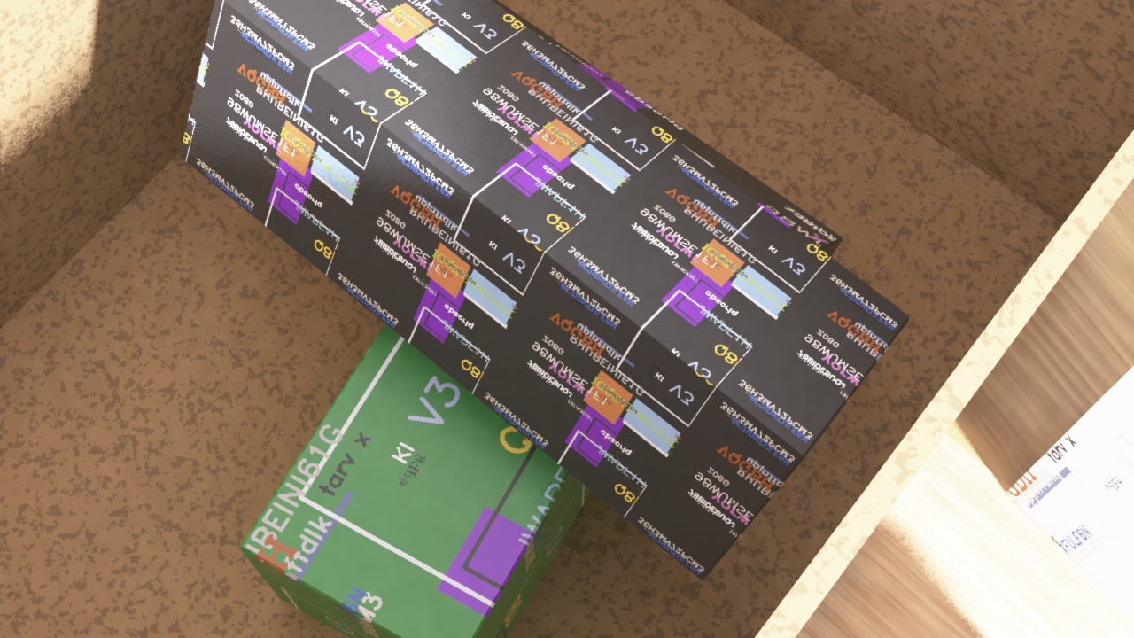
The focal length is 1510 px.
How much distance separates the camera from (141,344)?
0.557m

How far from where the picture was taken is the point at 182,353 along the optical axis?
1.822 feet

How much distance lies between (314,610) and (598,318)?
6.43 inches

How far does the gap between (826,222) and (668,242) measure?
0.172 m

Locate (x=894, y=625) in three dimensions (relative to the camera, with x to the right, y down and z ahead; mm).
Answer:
(113, 106, 521)

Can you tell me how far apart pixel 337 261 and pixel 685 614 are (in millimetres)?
175

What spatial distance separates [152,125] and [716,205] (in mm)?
234

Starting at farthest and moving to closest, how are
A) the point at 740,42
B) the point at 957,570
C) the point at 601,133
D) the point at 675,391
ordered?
the point at 740,42
the point at 957,570
the point at 601,133
the point at 675,391

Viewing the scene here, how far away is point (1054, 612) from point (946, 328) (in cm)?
10.9

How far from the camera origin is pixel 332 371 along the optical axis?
0.553 meters

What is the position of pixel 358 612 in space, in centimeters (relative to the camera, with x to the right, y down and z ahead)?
(-6.2, 8.7, 44.7)

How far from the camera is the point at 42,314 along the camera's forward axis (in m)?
0.561

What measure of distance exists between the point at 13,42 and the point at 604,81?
7.82 inches

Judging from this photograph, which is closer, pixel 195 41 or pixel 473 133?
pixel 473 133

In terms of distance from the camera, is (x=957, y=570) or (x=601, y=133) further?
(x=957, y=570)

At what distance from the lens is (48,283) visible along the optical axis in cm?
56.6

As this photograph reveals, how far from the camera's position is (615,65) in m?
0.604

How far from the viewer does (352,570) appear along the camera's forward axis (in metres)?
0.451

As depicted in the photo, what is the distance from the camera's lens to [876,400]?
1.806 ft

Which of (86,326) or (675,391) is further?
(86,326)

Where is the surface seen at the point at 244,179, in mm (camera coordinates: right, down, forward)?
(-97, -42, 456)

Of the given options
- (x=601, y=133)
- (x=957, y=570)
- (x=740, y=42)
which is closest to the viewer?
(x=601, y=133)

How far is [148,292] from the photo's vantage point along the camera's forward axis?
1.852 ft
